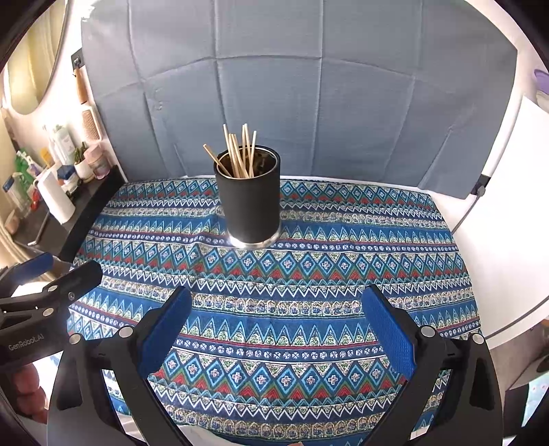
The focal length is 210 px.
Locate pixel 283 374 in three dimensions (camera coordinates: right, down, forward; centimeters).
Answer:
(1.3, 22.3, 26.4)

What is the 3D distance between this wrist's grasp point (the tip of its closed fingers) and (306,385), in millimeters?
241

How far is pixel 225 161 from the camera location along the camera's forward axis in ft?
1.138

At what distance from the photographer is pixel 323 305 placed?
1.111 ft

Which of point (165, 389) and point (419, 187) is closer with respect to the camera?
point (165, 389)

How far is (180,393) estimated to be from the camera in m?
0.230

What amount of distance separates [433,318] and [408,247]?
6.89 inches

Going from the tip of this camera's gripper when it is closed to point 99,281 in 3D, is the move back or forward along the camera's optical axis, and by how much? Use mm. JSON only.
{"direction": "back", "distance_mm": 19}

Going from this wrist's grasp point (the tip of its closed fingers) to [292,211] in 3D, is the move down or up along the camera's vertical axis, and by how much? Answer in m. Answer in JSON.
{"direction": "up", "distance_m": 0.075}

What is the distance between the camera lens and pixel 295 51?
0.298 meters

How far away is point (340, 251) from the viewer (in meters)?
0.409

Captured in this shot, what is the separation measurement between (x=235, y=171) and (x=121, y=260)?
33.0cm

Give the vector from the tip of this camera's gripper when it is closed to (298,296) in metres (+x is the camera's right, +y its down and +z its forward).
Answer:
(0.040, 0.081, 0.219)

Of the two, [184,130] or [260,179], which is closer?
[260,179]

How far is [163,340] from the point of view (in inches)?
2.97

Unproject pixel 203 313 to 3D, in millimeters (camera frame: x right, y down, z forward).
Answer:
(-122, 146, 327)

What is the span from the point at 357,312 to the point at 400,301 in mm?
96

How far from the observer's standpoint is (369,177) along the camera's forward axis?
20.92 inches

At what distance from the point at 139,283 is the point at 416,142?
28.39 inches

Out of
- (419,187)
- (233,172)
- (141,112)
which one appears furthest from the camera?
(419,187)

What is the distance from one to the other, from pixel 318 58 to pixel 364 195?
35.4 centimetres

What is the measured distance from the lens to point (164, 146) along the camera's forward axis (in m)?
0.480

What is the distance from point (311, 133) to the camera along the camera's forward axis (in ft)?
1.456

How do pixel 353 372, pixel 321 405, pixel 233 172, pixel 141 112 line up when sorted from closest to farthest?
pixel 321 405 → pixel 353 372 → pixel 233 172 → pixel 141 112

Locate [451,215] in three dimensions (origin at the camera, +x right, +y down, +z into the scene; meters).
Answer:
(0.682, -0.048, 0.598)

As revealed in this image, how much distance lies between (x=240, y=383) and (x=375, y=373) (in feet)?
0.707

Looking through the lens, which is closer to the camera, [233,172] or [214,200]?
[233,172]
